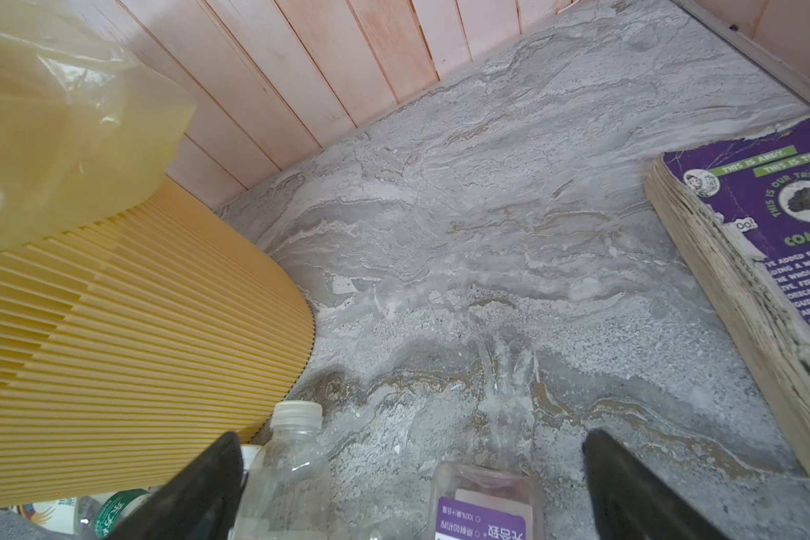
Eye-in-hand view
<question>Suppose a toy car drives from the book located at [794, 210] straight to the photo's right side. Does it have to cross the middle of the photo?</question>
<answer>No.</answer>
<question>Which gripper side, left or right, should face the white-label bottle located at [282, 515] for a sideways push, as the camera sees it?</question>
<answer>Left.</answer>
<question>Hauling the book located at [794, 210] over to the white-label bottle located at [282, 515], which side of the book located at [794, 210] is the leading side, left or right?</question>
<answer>Left.</answer>
